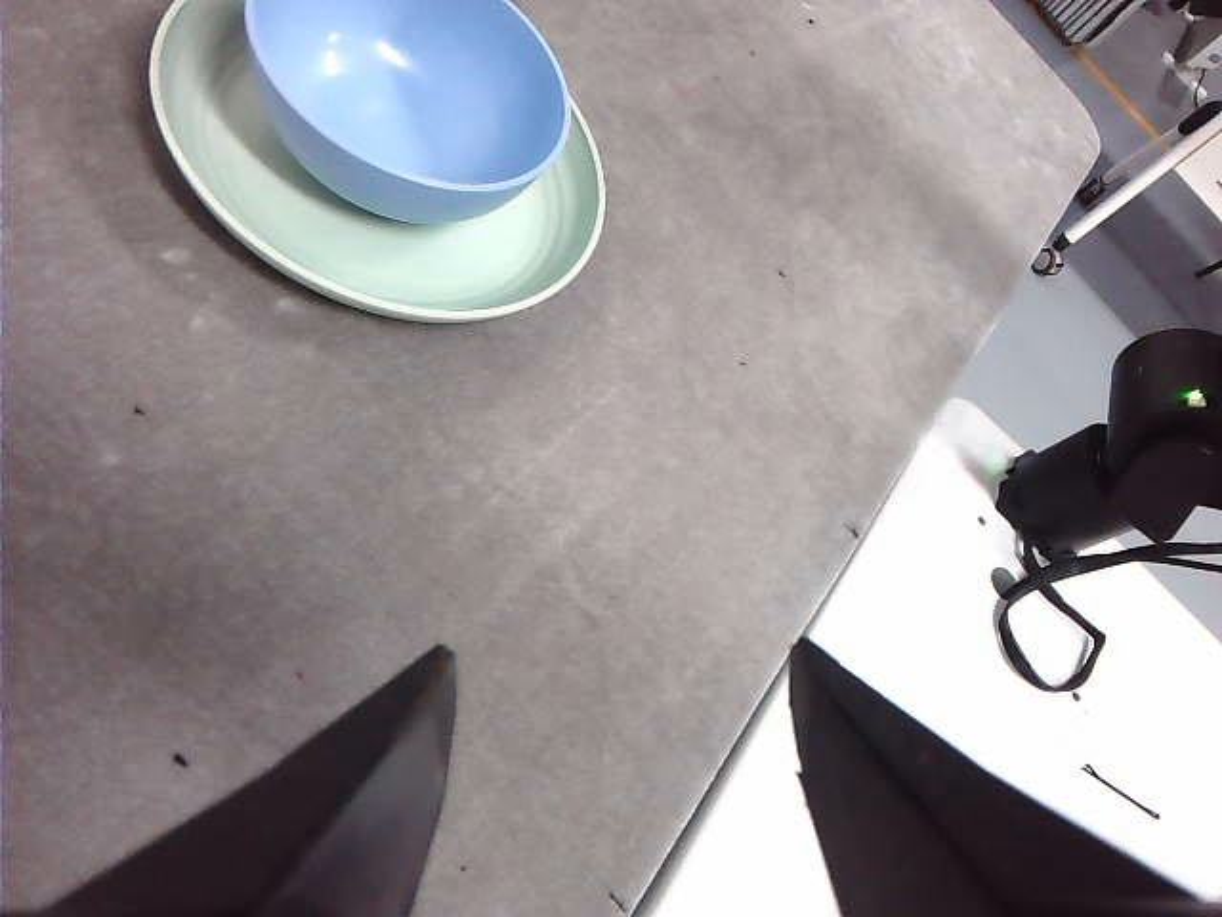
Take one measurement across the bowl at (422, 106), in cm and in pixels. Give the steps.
Physical size ≈ 12.8 cm
Edges: (268, 111), (569, 111)
Size in pixels = 569 − 268 = 301 px
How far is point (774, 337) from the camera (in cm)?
48.7
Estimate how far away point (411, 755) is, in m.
0.101
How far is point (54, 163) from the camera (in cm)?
33.2
